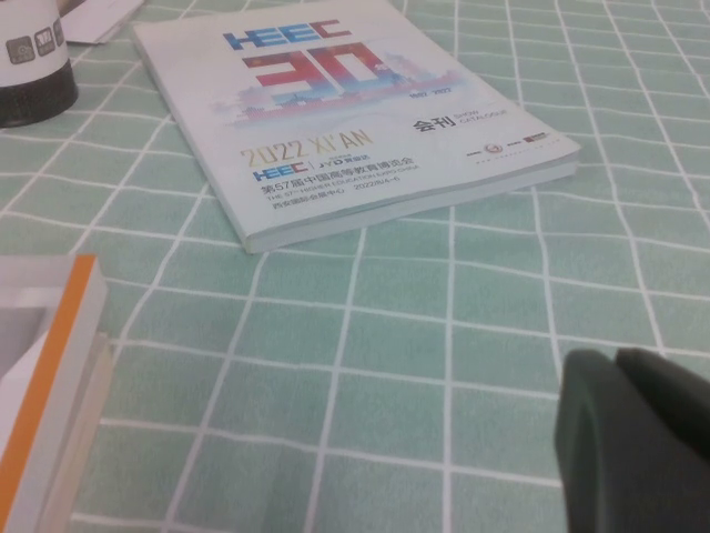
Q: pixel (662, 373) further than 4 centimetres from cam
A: yes
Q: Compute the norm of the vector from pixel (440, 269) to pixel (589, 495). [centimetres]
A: 24.1 centimetres
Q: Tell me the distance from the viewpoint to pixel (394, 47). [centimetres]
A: 51.0 centimetres
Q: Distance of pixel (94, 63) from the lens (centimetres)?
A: 49.9 centimetres
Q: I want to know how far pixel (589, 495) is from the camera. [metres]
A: 0.098 metres
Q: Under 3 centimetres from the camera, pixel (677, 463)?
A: no
